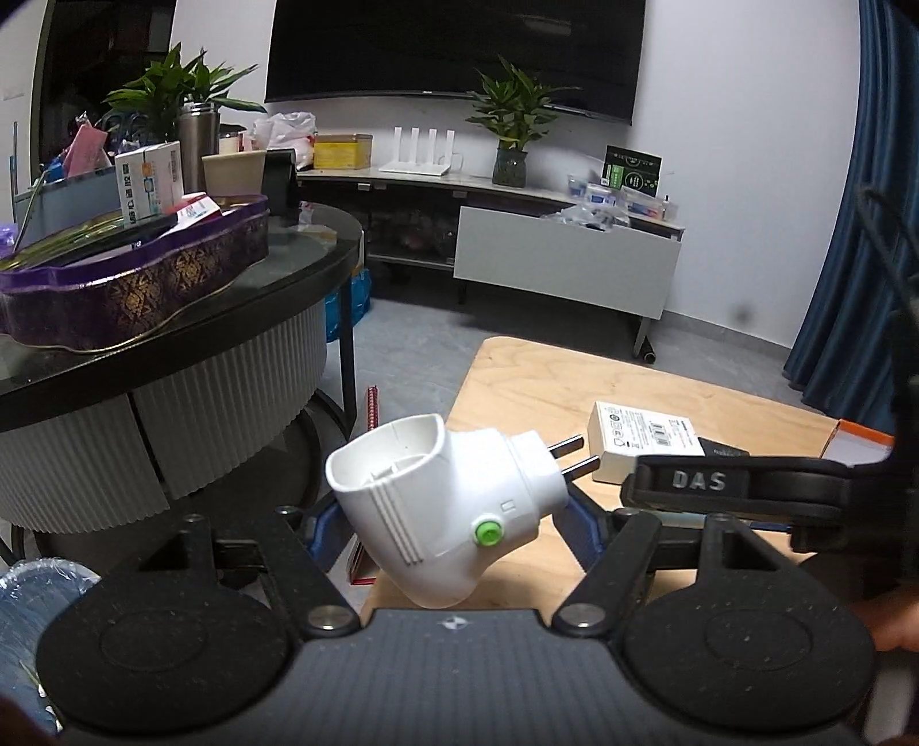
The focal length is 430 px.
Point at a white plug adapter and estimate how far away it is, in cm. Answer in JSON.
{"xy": [443, 505], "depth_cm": 11.0}
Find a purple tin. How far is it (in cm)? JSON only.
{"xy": [132, 282], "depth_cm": 23.6}
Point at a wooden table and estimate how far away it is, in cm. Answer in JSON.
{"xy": [546, 385], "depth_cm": 37.2}
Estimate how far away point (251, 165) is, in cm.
44.5
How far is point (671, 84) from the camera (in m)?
1.05
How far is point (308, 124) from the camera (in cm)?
122.2
